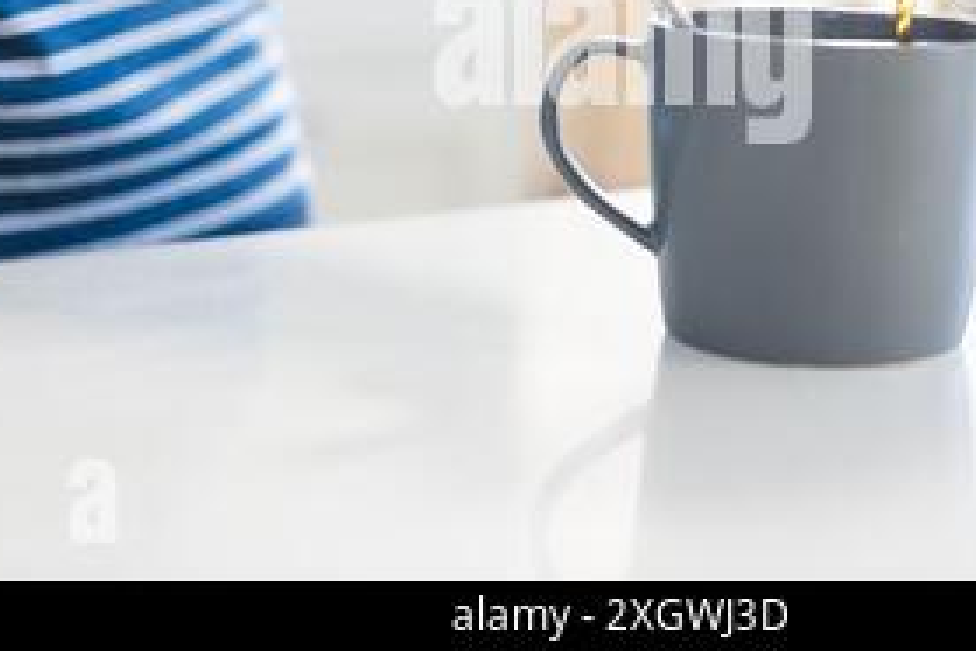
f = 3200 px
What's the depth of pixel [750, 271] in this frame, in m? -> Around 0.823m.
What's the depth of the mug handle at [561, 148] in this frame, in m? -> Around 0.863m.
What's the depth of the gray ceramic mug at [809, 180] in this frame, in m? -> Around 0.814m.
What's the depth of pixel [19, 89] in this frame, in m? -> Around 1.018m.
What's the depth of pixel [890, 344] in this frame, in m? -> Around 0.822m.
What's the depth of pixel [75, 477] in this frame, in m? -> Around 0.720m.
